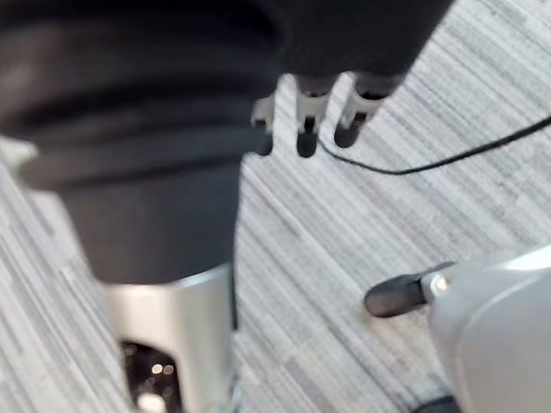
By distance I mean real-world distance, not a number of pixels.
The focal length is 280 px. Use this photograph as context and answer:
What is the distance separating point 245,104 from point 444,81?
0.611 m

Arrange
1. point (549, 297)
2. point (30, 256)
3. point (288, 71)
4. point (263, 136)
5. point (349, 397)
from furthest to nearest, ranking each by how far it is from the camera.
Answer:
point (30, 256), point (349, 397), point (549, 297), point (263, 136), point (288, 71)

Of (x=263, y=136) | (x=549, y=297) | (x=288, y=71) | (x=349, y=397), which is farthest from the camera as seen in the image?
(x=349, y=397)

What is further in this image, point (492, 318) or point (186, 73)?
point (492, 318)

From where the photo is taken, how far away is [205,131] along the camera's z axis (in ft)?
0.255

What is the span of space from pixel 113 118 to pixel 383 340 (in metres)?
0.572

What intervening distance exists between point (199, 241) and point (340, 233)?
49.5 cm

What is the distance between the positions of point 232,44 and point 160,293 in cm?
7.6

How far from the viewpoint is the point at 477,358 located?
207 mm

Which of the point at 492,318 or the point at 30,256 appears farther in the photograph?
the point at 30,256

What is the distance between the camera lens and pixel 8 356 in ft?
2.342

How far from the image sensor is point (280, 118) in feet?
2.032

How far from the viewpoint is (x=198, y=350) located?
0.091 meters

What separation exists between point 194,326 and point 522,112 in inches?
26.06

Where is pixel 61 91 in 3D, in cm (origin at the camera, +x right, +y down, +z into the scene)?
(-5.1, -2.7, 6.5)

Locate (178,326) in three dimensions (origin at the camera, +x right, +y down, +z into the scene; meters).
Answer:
(-0.032, 0.040, 0.089)

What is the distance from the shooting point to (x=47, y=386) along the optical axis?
0.671 meters

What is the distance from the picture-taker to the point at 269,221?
0.593 metres

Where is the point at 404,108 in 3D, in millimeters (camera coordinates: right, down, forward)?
(247, -188, 564)

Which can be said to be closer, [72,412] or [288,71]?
[288,71]

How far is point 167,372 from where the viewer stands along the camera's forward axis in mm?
90

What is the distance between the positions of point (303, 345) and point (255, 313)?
4.50 inches

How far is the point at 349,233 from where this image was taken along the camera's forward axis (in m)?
0.554
